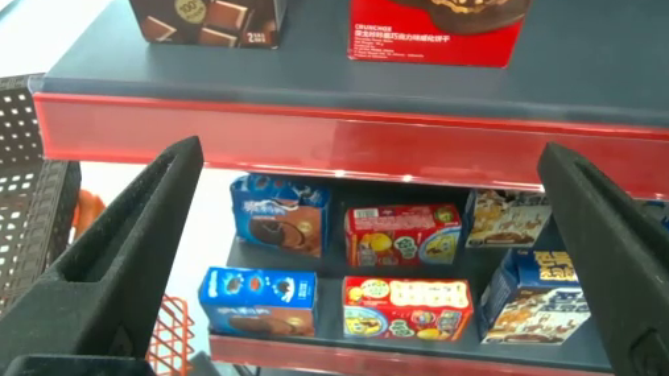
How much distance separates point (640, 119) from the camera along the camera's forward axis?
9.14 inches

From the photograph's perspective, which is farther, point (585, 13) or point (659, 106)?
point (585, 13)

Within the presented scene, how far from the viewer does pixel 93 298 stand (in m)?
0.07

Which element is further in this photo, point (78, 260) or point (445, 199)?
point (445, 199)

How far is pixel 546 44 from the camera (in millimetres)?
271

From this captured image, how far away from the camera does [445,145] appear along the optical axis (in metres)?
0.24

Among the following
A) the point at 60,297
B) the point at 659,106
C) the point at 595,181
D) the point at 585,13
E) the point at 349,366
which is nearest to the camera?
the point at 60,297

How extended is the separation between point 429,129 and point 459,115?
19 millimetres

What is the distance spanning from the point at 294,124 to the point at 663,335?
194 mm

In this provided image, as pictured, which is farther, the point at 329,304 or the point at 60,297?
the point at 329,304

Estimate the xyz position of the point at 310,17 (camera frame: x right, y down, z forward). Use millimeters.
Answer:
(-16, -114, 286)

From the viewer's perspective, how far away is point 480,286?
0.59 metres

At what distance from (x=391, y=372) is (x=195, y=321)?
261 millimetres

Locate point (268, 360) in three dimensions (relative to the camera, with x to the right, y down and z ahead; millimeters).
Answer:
(-84, 221, 555)

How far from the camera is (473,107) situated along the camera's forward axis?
0.23m

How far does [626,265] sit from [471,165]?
6.49 inches

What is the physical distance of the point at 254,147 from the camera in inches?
9.92

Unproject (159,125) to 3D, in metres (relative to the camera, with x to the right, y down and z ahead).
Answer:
(-0.102, -0.036, 0.249)

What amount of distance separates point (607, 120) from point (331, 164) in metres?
0.15

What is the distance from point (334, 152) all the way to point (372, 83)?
0.146 feet

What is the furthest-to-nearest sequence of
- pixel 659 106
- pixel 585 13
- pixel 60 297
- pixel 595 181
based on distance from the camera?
pixel 585 13, pixel 659 106, pixel 595 181, pixel 60 297

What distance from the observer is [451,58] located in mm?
249

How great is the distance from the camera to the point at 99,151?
260mm
